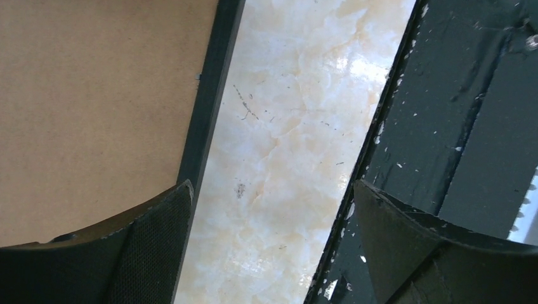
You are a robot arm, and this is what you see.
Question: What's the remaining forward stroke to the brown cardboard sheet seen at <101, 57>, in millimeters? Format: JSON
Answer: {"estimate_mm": 111}

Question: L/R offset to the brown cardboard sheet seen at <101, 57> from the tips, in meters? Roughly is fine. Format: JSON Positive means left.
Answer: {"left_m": 0.13}

